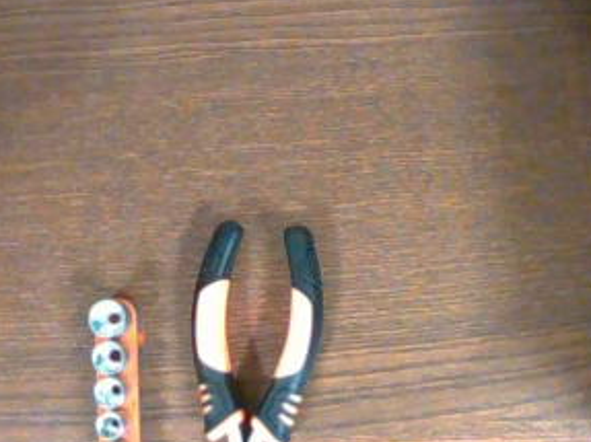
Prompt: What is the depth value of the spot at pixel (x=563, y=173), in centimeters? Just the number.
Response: 29.1

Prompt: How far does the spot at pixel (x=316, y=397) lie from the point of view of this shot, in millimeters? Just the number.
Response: 286

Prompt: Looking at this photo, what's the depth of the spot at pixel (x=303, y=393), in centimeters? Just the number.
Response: 28.6

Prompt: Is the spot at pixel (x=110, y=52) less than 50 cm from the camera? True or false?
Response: true

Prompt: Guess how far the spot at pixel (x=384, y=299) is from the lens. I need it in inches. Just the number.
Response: 11.4

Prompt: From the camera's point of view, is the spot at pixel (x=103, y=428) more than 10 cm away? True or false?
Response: true

